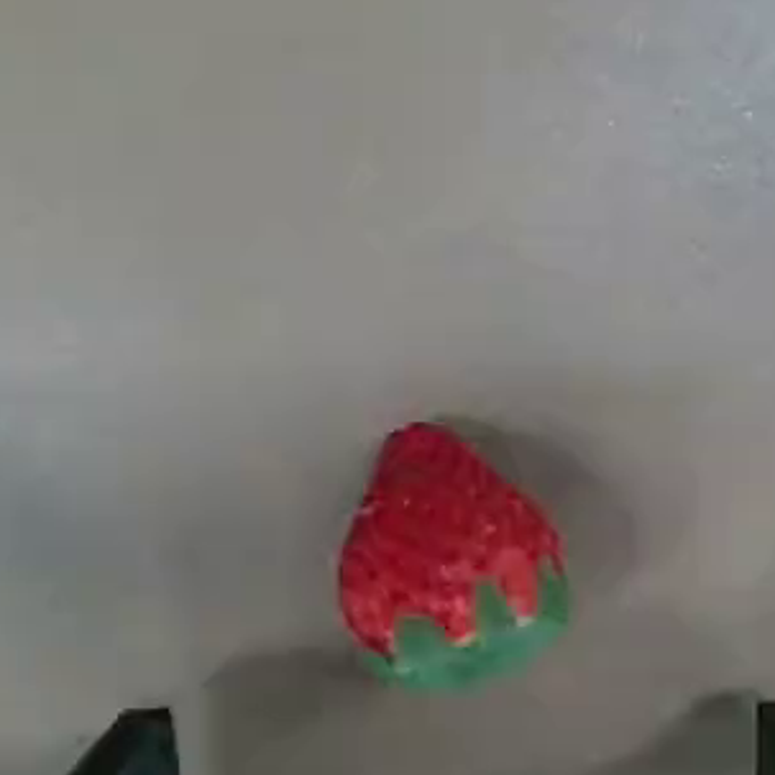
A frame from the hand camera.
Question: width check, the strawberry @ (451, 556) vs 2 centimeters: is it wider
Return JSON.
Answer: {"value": true}

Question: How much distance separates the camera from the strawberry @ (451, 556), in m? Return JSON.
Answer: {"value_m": 0.133}

